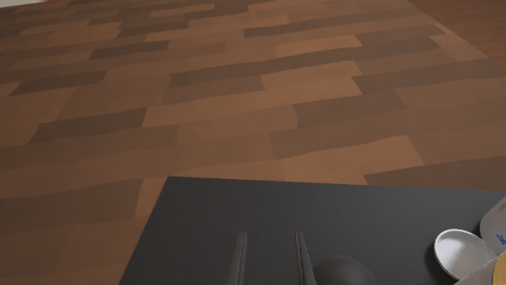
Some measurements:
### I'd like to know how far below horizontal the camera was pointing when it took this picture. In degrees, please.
44

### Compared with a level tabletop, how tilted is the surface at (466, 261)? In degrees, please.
0

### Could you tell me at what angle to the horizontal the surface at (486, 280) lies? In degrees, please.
90

